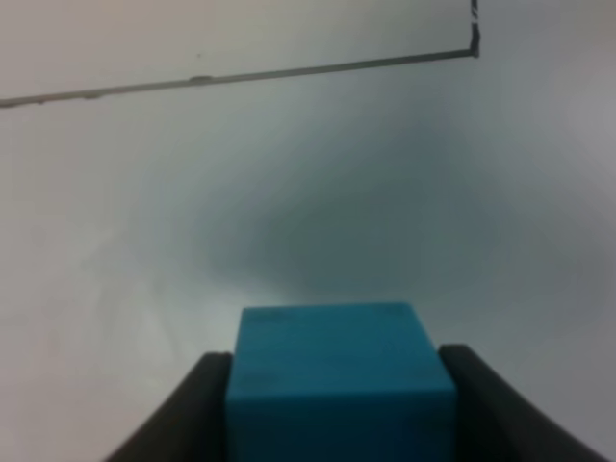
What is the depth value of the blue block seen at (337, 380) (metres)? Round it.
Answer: About 0.11m from the camera.
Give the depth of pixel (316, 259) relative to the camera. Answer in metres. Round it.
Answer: That's 0.21m.
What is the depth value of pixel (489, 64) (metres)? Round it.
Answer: 0.20m or so.
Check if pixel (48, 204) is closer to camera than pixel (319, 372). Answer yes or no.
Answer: no
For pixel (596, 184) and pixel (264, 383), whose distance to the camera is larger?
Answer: Pixel (596, 184) lies farther out.
